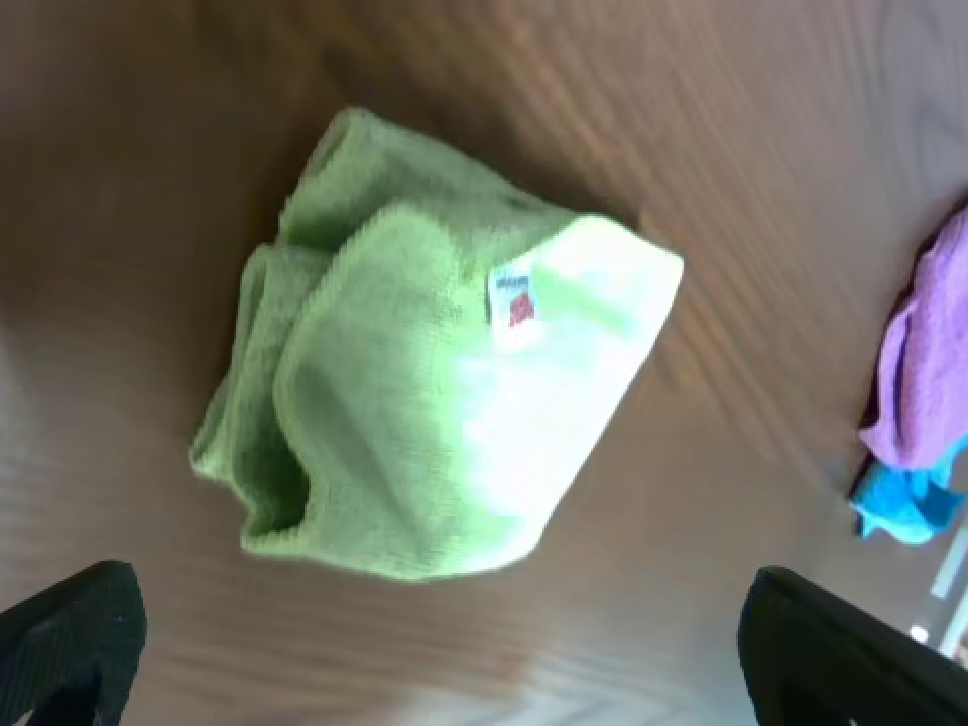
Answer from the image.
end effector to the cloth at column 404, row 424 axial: 9.3 cm
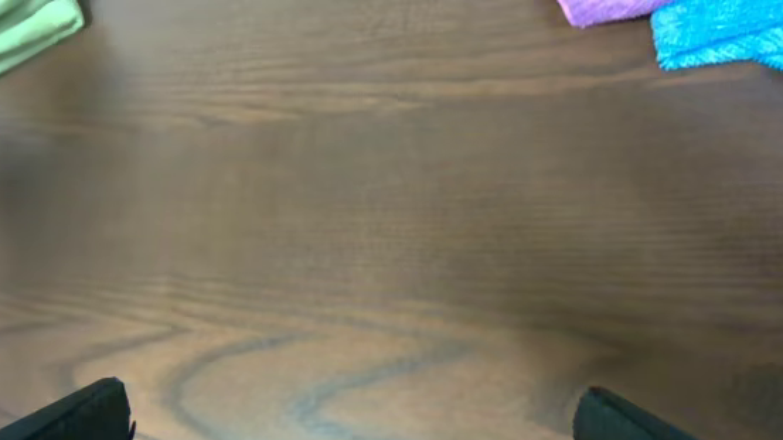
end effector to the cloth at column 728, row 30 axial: 23.6 cm
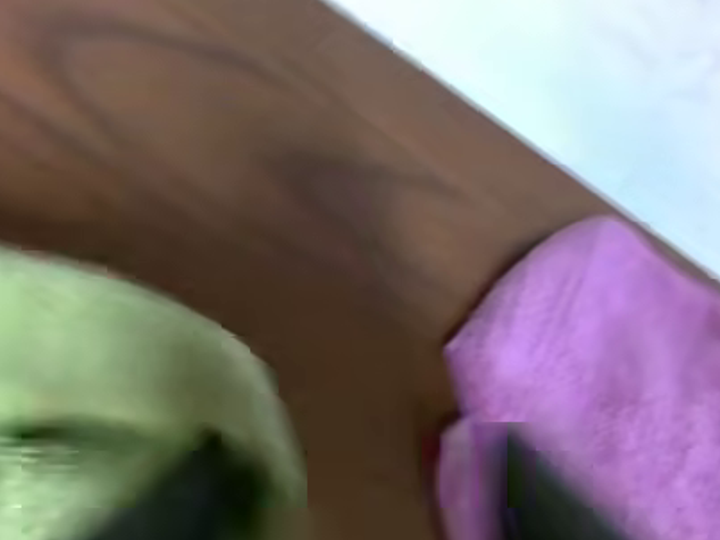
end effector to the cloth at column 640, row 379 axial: 18.1 cm
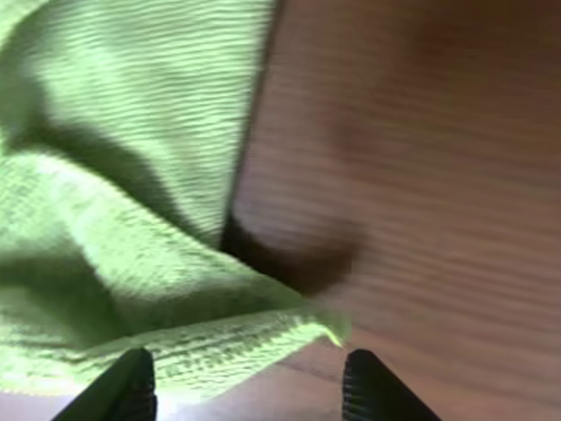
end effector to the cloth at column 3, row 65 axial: 9.6 cm
